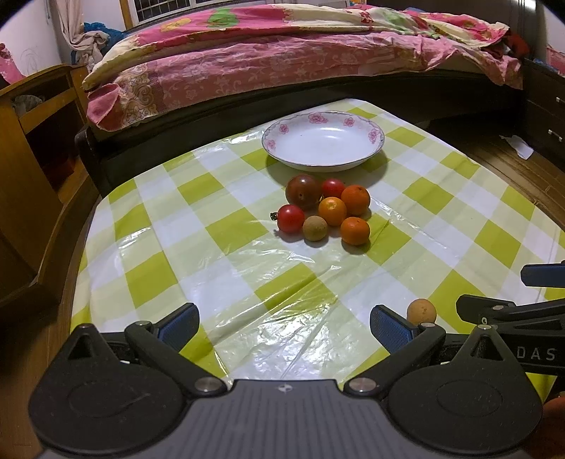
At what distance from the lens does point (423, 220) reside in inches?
10.71

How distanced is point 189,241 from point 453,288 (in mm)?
284

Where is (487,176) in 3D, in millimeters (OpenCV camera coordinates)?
(313, -104, 303)

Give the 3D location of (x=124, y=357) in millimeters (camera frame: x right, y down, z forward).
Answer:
(-61, 43, 81)

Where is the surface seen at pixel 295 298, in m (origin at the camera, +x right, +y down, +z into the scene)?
(0.010, 0.048, 0.228)

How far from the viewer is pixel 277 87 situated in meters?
0.447

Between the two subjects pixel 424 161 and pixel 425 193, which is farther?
pixel 424 161

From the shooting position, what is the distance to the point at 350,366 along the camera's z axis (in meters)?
0.181

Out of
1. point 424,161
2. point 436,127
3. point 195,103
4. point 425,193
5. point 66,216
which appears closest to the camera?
point 425,193

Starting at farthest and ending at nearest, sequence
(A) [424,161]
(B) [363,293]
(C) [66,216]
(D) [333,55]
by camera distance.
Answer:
(C) [66,216] → (D) [333,55] → (A) [424,161] → (B) [363,293]

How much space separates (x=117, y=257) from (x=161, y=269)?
77mm

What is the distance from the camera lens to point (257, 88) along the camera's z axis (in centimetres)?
43.0

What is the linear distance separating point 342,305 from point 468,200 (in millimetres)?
232

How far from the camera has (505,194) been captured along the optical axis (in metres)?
0.276

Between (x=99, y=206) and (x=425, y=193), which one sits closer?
(x=425, y=193)

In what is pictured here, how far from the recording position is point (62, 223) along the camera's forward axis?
654 millimetres

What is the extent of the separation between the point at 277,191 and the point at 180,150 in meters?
0.228

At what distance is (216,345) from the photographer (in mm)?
202

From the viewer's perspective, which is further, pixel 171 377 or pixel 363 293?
pixel 363 293

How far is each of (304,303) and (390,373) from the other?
16.2 cm

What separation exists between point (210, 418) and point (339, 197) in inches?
10.95

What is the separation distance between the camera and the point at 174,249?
0.922 feet

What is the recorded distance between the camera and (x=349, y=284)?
0.232 meters
